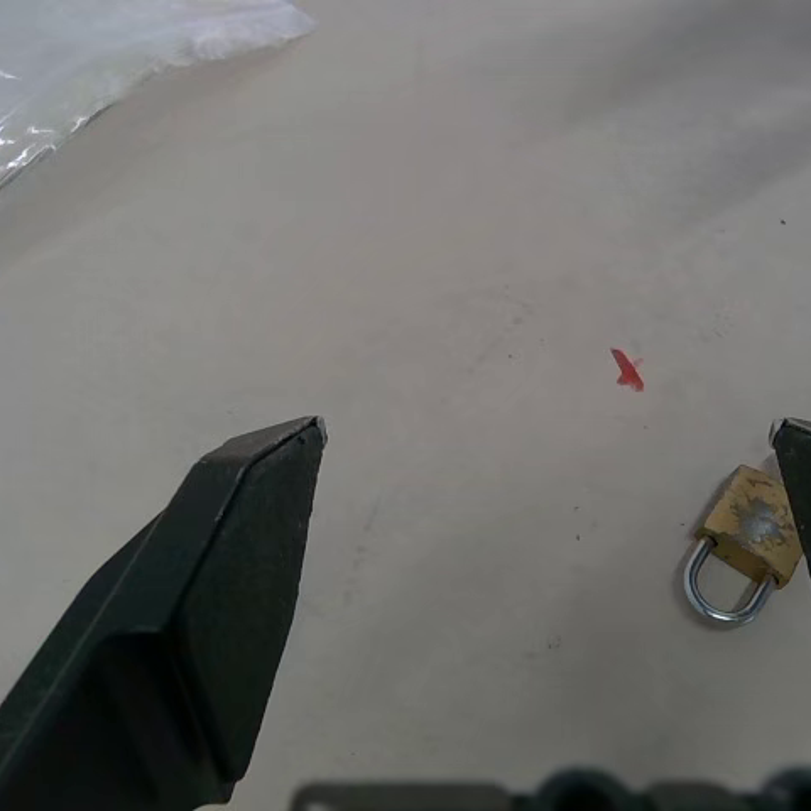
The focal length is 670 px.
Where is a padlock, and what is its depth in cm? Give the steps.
Location: (749, 527)
Opposite edges: (702, 524), (789, 578)
Span in the image = √((789 − 702)² + (578 − 524)²) = 102 px
Real span ≈ 2.2 cm
Distance from the camera = focal length × real span / span in the image = 670 × 2.2 / 102 = 14.5 cm
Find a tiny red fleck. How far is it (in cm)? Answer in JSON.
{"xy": [627, 370], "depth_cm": 19.5}
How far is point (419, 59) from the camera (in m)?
0.276
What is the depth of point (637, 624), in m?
0.153
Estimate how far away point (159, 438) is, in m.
0.180
